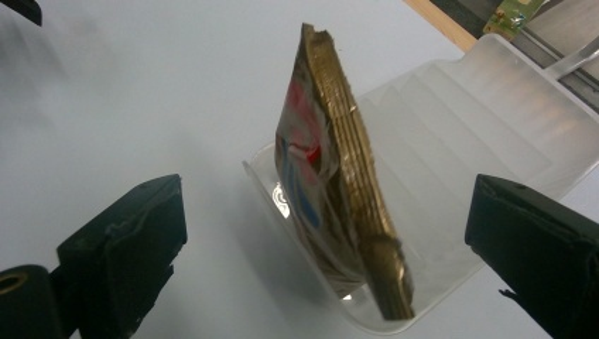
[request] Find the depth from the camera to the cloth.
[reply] I'd need a view that shows the cloth, and this one doesn't.
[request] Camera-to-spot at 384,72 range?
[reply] Approximately 35 cm.
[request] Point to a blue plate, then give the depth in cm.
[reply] The camera can't see the blue plate from here.
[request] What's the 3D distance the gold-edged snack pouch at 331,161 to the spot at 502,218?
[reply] Approximately 5 cm.
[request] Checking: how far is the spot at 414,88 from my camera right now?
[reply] Approximately 32 cm.
